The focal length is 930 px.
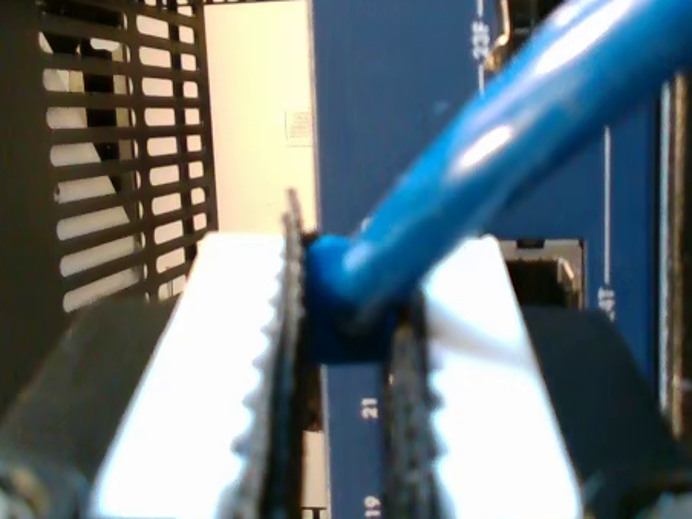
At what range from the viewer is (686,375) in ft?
0.36

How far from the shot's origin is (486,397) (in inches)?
3.07

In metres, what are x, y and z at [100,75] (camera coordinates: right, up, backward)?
(-0.106, 0.079, -0.409)

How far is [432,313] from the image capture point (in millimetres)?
91

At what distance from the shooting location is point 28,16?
35.1 cm

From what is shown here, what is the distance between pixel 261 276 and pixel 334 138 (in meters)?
0.03

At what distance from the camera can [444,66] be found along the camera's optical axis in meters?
0.12

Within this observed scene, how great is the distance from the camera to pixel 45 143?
0.36 metres

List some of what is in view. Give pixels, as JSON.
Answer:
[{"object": "cable", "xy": [596, 48]}]

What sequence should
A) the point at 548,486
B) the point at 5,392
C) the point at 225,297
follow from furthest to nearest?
1. the point at 5,392
2. the point at 225,297
3. the point at 548,486

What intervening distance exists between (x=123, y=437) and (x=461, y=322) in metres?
0.03

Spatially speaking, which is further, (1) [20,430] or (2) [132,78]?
(2) [132,78]

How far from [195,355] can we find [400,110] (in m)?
0.05

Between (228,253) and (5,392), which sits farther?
(5,392)

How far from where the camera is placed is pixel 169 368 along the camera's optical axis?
82mm

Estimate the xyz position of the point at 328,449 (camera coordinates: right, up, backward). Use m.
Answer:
(-0.002, -0.027, -0.132)

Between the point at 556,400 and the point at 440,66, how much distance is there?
0.186 feet

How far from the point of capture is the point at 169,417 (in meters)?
0.07
